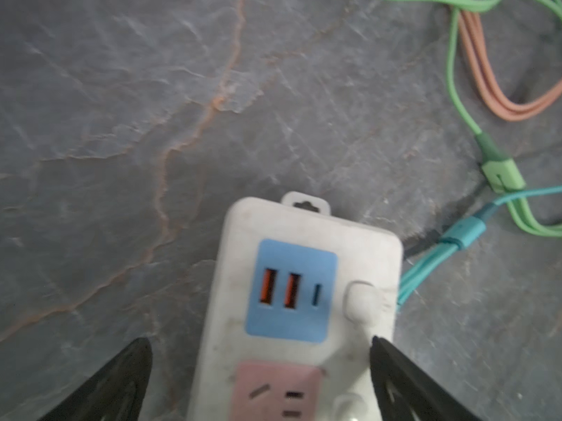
Of the pair point <240, 127> and the long white power strip at <246, 225>, the one farther out is point <240, 127>.
The range from the camera to point <378, 284> is 4.2 in.
Checking point <229, 171> against point <523, 123>, the farther from the camera turns out to be point <523, 123>.
Measured from the camera, point <162, 247> is 4.2 in away.
Along the camera's viewing axis, point <31, 273> is 3.5 in out.
